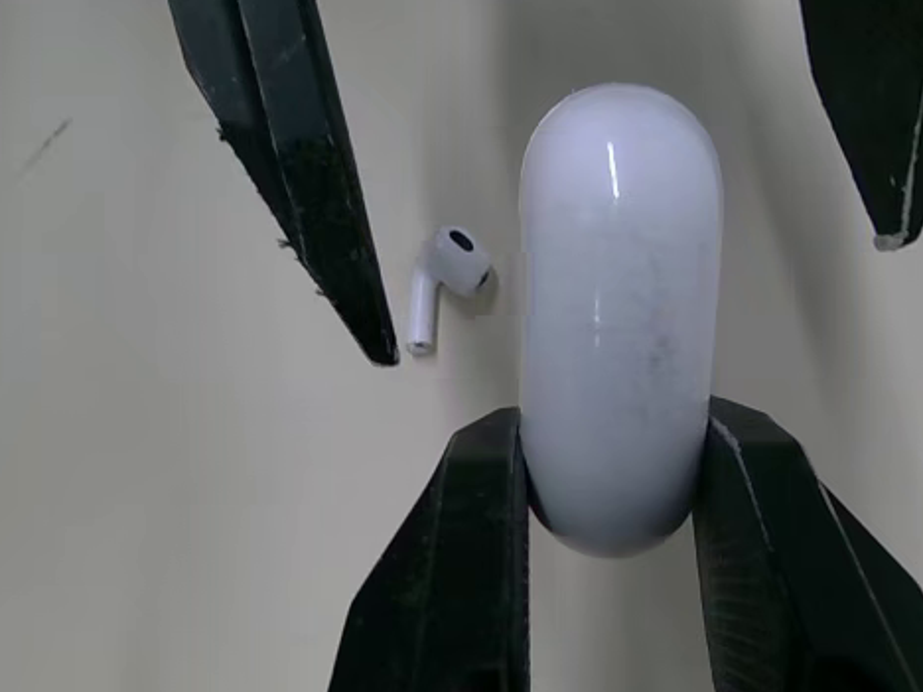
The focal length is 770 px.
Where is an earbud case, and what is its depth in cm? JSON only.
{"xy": [616, 308], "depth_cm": 7.6}
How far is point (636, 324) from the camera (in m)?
0.076
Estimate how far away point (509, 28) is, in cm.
19.7
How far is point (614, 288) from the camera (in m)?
0.076
